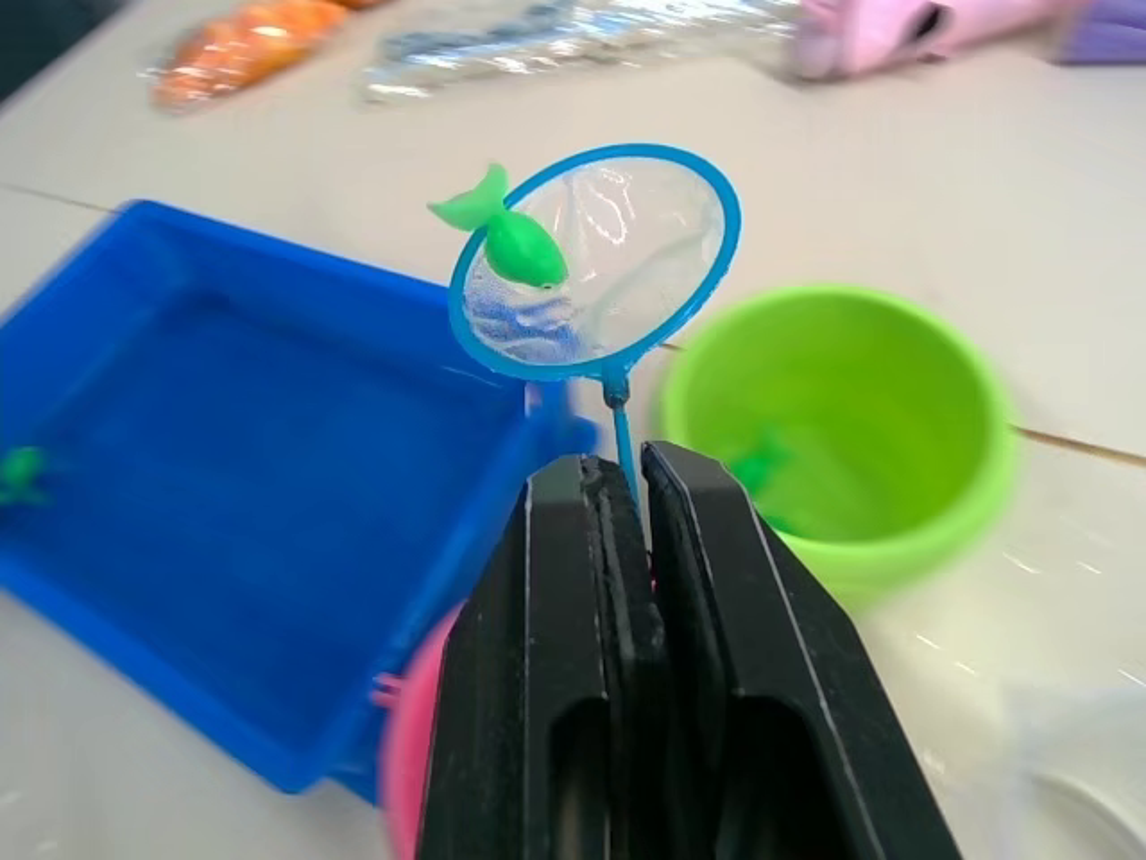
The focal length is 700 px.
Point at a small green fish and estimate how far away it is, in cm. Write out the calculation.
Location: (511, 240)
Endpoints: (469, 191), (538, 287)
Apparent size = sqrt((538 - 469)^2 + (287 - 191)^2) = 118 px
Actual size: about 3.1 cm
Depth = focal length * actual size / apparent size = 700 * 3.1 / 118 = 18.4 cm
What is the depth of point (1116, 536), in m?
0.265
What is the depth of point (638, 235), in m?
0.175
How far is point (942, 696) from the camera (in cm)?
24.8
